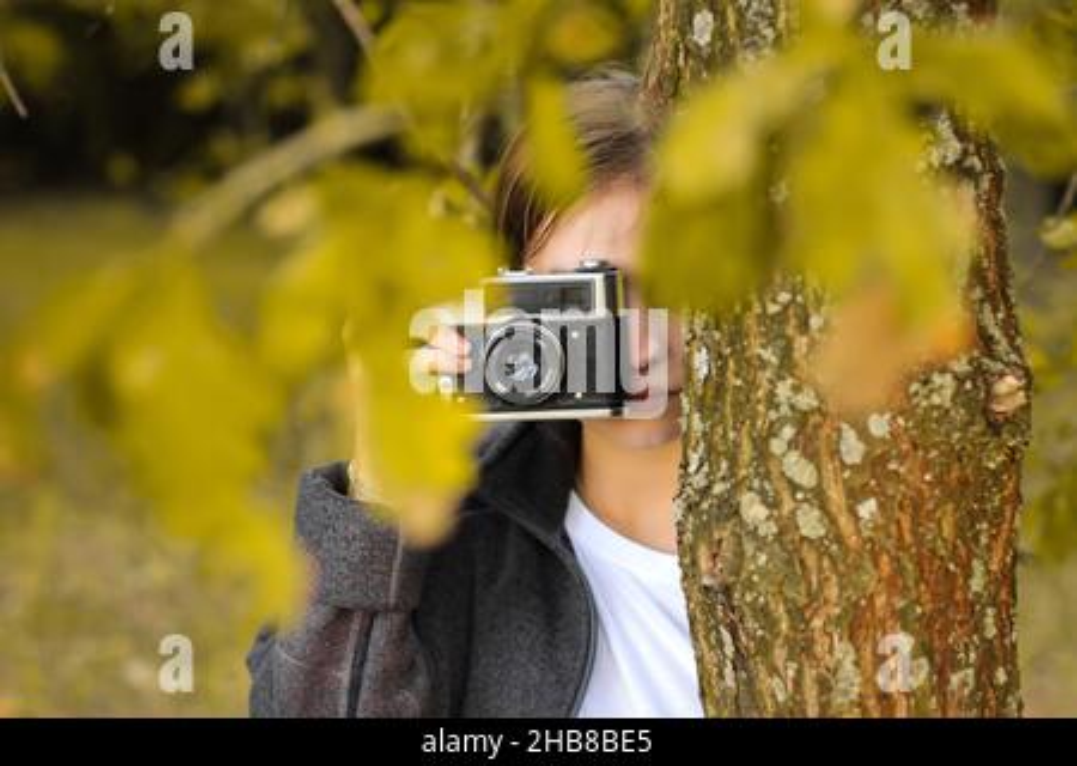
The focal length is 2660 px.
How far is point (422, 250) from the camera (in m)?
1.09
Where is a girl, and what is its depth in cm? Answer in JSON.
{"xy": [522, 520], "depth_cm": 183.9}
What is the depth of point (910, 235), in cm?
104.0
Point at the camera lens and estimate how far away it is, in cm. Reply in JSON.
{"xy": [522, 362], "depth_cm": 167.0}
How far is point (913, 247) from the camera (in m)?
1.04
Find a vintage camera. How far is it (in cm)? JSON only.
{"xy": [546, 345], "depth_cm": 165.0}
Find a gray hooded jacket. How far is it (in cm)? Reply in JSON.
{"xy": [441, 599], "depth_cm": 184.4}
